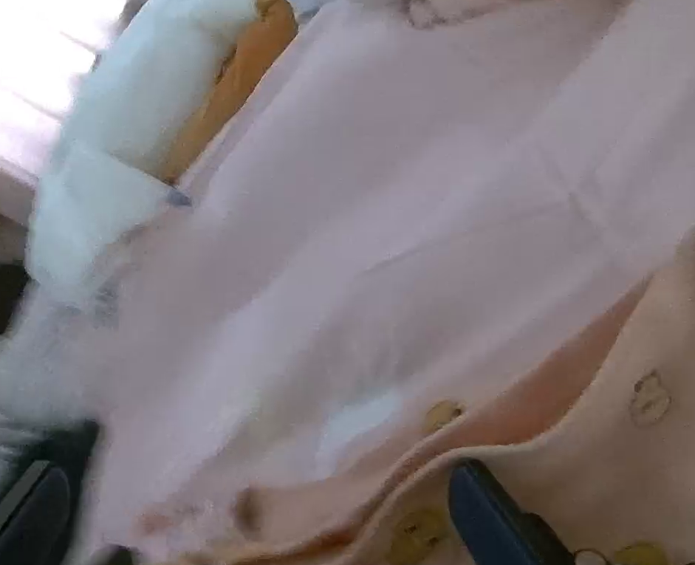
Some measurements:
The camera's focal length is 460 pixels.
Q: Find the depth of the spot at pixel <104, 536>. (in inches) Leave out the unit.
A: 13.8
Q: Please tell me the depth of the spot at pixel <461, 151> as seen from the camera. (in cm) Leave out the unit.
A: 20.2
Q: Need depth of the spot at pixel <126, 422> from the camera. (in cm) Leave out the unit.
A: 47.9
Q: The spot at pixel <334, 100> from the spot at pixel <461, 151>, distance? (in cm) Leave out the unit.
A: 11.5
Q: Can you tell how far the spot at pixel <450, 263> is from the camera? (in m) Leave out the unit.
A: 0.174
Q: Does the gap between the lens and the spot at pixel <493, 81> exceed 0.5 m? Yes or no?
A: no
